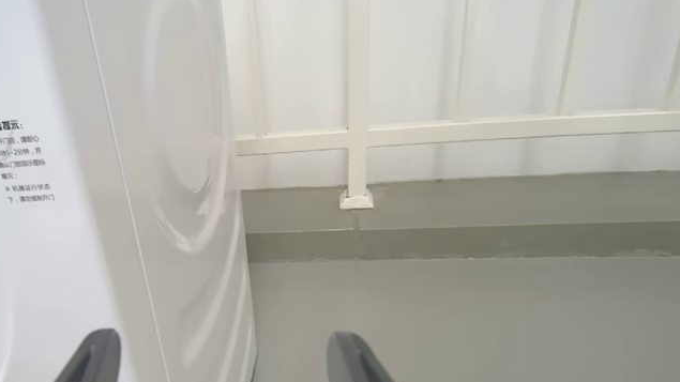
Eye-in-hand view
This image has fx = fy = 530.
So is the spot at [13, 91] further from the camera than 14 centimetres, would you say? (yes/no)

Yes

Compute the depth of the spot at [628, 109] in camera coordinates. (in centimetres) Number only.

122.9

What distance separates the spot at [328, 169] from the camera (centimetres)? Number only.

130.3

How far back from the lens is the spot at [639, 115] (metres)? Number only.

1.206

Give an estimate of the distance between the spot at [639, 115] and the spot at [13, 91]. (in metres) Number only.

1.199

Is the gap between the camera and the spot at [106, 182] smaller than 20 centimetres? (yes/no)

No

